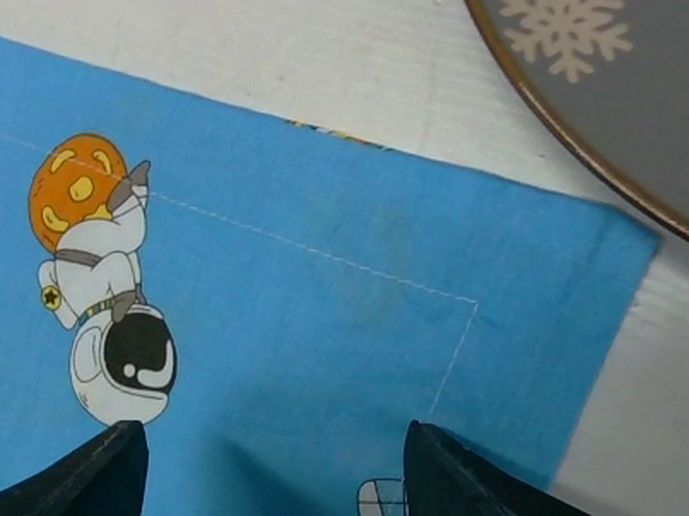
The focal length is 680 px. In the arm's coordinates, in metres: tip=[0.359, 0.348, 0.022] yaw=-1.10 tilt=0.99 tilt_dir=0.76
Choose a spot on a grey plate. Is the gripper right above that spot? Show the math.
Grey plate: at (667, 53)
Where the gripper would land: (298, 433)
Offset right in the image ≈ 0.079 m
Offset up in the image ≈ 0.072 m
Image right, in the arm's axes = (cos(yaw), sin(yaw)) = (cos(-1.10), sin(-1.10)) = (0.454, -0.891)
Image up, in the arm's axes = (-sin(yaw), cos(yaw)) = (0.891, 0.454)
Move = offset right · image right + offset up · image up = 0.079 · (0.454, -0.891) + 0.072 · (0.891, 0.454) = (0.100, -0.038) m
New position = tip + move = (0.359, 0.348) + (0.100, -0.038) = (0.459, 0.310) m
Distance to move = √(0.100² + (-0.038)²) = 0.107 m
Lined up (within 0.02 m)? 0.107 ≥ 0.02, so no
